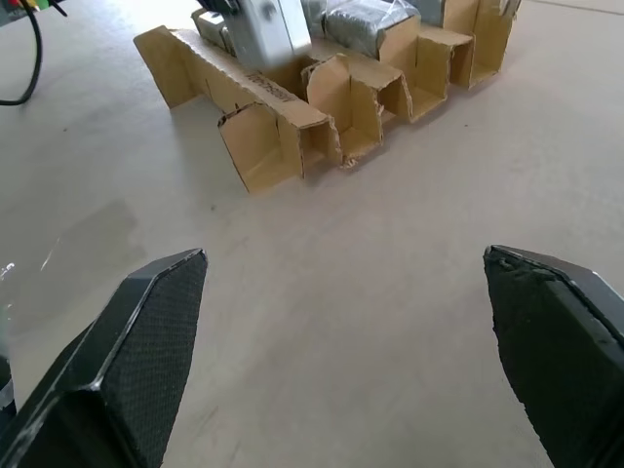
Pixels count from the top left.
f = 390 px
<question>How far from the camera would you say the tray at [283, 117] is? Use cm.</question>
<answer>Maybe 17.9 centimeters.</answer>
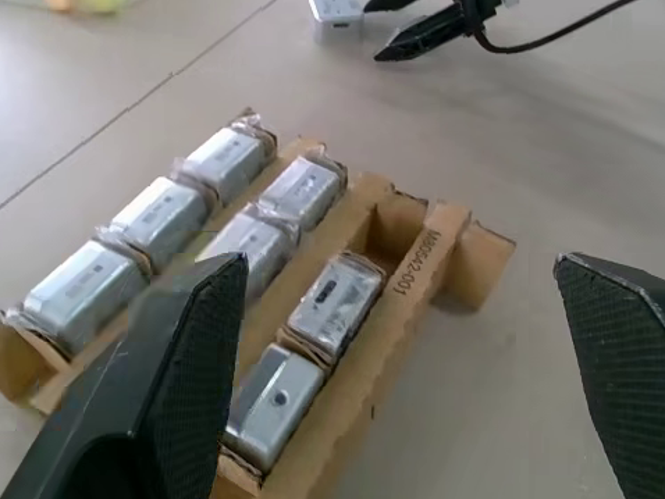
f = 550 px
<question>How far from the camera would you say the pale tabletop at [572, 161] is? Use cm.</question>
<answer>Maybe 35.2 centimeters.</answer>
